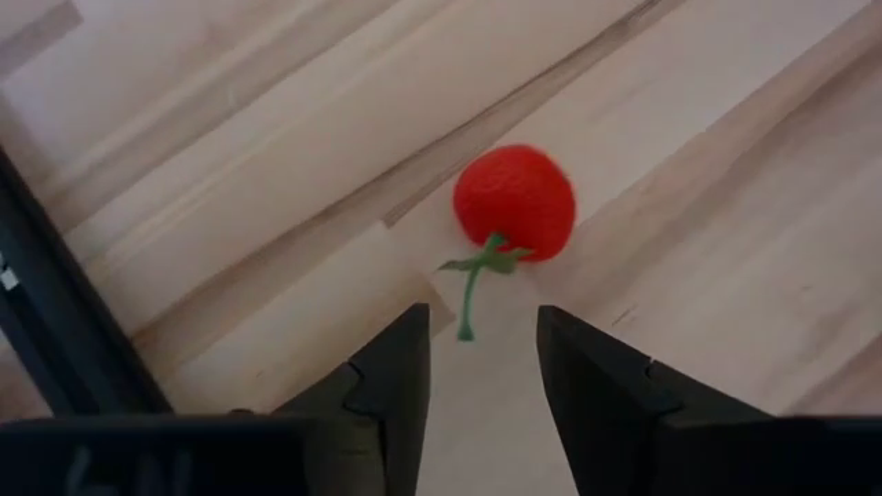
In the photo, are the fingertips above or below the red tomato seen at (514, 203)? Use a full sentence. In the photo, the fingertips are below the red tomato seen at (514, 203).
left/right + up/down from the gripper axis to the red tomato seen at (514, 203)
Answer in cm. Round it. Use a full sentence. Move the gripper 1 centimetre to the right and 2 centimetres up.
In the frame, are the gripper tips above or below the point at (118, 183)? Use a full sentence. In the frame, the gripper tips are below the point at (118, 183).
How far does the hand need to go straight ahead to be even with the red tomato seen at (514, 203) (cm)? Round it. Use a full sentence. The approach-axis offset between the TCP and the red tomato seen at (514, 203) is 4 centimetres.
